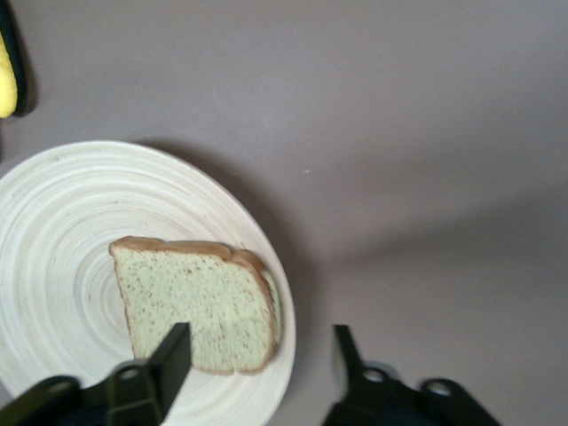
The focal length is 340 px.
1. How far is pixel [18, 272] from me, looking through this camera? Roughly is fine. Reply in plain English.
Pixel [18, 272] lies at roughly 316 millimetres from the camera.
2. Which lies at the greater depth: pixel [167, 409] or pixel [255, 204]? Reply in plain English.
Of pixel [167, 409] and pixel [255, 204], the one sitting further away is pixel [255, 204].
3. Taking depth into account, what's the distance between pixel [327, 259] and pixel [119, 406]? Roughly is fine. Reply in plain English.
distance from pixel [327, 259] to pixel [119, 406] is roughly 208 millimetres
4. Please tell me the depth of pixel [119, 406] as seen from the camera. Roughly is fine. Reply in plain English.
The estimated depth of pixel [119, 406] from the camera is 94 millimetres.
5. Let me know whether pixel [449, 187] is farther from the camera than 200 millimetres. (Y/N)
Y.
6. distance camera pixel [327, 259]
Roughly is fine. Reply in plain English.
Seen from the camera, pixel [327, 259] lies at a depth of 286 millimetres.
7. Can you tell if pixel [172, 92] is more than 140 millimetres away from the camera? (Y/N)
Y.
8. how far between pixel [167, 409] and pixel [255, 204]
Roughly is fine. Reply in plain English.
The actual distance between pixel [167, 409] and pixel [255, 204] is close to 181 millimetres.
